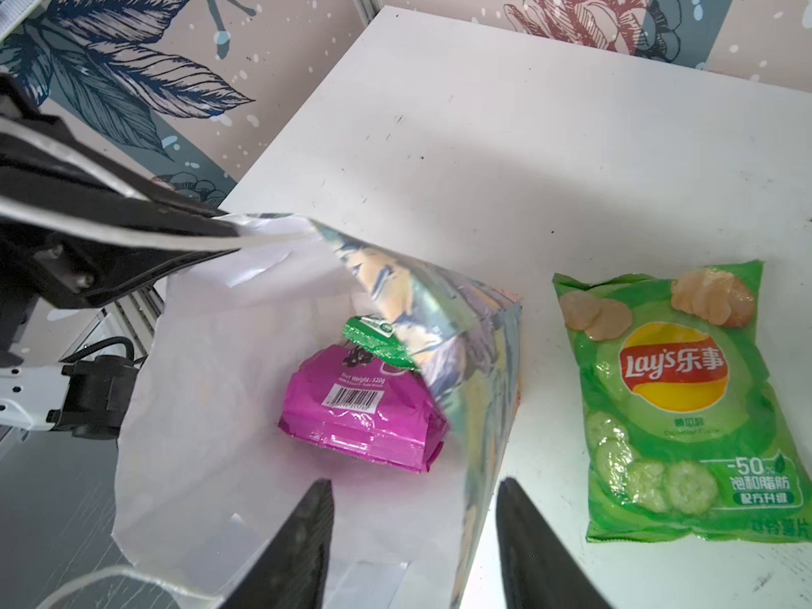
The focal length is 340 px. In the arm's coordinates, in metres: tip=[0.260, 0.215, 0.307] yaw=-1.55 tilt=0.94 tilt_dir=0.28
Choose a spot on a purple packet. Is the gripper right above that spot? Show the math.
Purple packet: at (360, 407)
Where the gripper would land: (509, 477)
Error right in the image ≈ -0.099 m
Error up in the image ≈ 0.048 m
Image right, in the arm's axes = (cos(yaw), sin(yaw)) = (cos(-1.55), sin(-1.55)) = (0.021, -1.000)
Image up, in the arm's axes = (-sin(yaw), cos(yaw)) = (1.000, 0.021)
Move = error right × image right + error up × image up = -0.099 × (0.021, -1.000) + 0.048 × (1.000, 0.021) = (0.046, 0.100) m
New position = tip + move = (0.260, 0.215) + (0.046, 0.100) = (0.306, 0.315) m
Length of the move = √(0.046² + 0.100²) = 0.110 m
Lined up (within 0.02 m)? 0.110 ≥ 0.02, so no
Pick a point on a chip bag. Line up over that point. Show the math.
Chip bag: at (698, 468)
Where the gripper would land: (509, 477)
Error right in the image ≈ 0.147 m
Error up in the image ≈ 0.008 m
Image right, in the arm's axes = (cos(yaw), sin(yaw)) = (cos(-1.55), sin(-1.55)) = (0.021, -1.000)
Image up, in the arm's axes = (-sin(yaw), cos(yaw)) = (1.000, 0.021)
Move = error right × image right + error up × image up = 0.147 × (0.021, -1.000) + 0.008 × (1.000, 0.021) = (0.011, -0.147) m
New position = tip + move = (0.260, 0.215) + (0.011, -0.147) = (0.271, 0.068) m
Length of the move = √(0.011² + (-0.147)²) = 0.147 m
Lined up before the move (within 0.02 m)? 0.147 ≥ 0.02, so no
